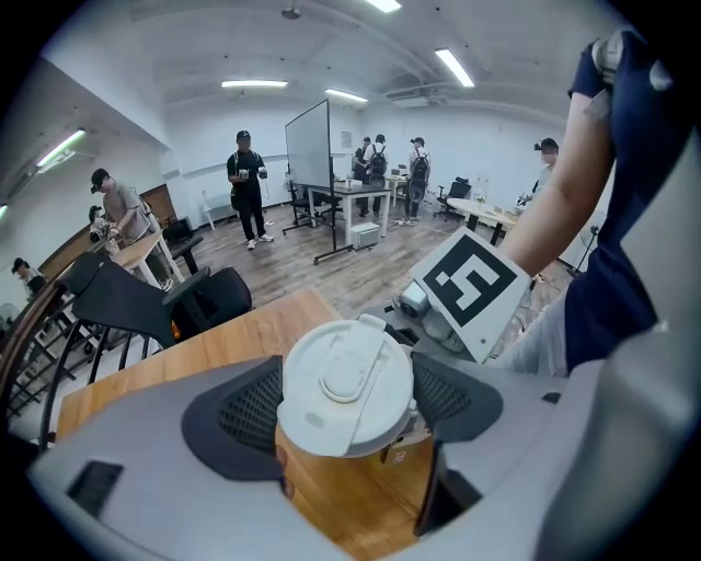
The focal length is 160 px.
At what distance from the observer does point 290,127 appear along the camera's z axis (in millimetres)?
1690

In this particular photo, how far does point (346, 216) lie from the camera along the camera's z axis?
2028 millimetres

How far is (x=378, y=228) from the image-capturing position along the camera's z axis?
7.247ft

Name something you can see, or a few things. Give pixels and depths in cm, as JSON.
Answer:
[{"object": "white flip-top lid", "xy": [348, 384], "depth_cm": 7.9}]

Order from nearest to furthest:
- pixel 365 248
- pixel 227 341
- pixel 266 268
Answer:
pixel 227 341 → pixel 266 268 → pixel 365 248

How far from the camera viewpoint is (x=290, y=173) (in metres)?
2.184

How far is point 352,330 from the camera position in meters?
0.099

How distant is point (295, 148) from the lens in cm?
181.2

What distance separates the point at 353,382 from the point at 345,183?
7.799 ft

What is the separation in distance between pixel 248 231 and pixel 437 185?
174.11 inches

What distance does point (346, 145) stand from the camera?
14.617 ft

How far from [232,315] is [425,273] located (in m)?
0.922

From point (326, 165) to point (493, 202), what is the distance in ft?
12.565

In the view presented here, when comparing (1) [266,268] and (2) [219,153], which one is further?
(2) [219,153]

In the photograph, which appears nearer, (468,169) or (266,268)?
(266,268)

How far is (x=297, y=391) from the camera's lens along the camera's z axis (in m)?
0.078

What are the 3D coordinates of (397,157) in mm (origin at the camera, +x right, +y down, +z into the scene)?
(1384, -3486, 4093)

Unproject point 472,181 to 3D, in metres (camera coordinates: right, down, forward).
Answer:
(2.882, -2.242, 3.019)
